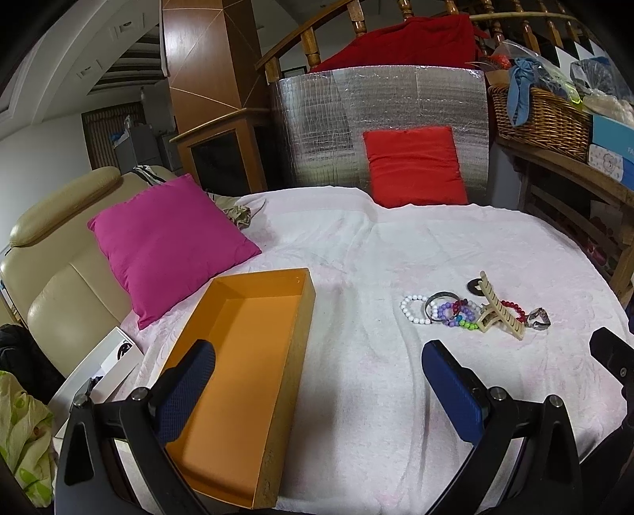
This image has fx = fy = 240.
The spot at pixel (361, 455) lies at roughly 21.7 cm from the camera.
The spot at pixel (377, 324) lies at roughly 37.4 cm from the camera.
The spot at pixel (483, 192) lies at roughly 95.0 cm from the camera.
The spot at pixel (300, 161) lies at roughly 111.7 cm from the camera.
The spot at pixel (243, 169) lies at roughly 98.0 cm from the camera.
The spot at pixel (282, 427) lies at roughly 23.5 cm from the camera.
